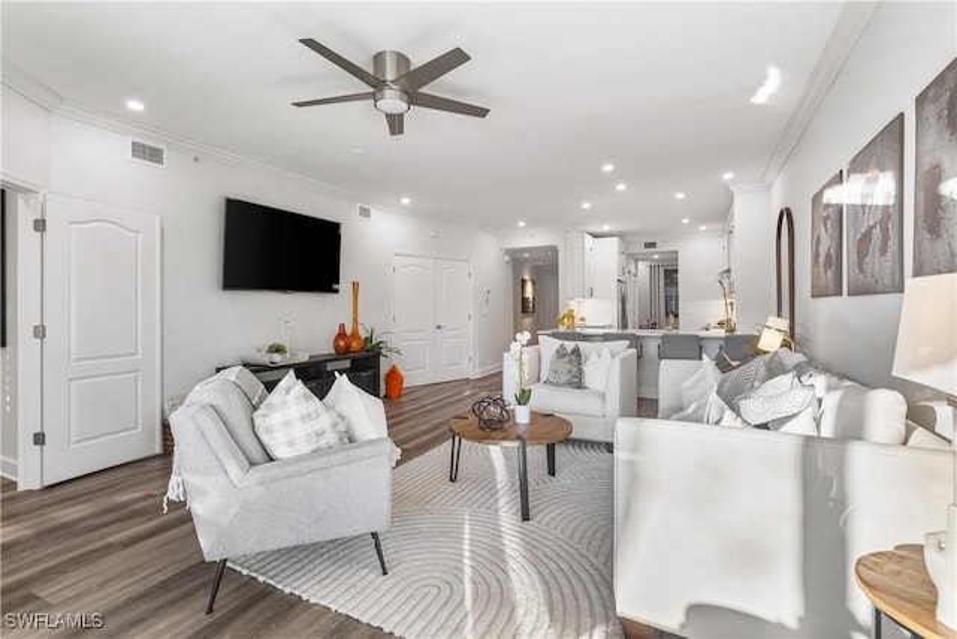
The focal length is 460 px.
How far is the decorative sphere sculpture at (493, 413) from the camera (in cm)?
304.5
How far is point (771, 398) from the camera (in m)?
1.858
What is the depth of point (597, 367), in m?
4.062
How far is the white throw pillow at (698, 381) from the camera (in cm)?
285.5
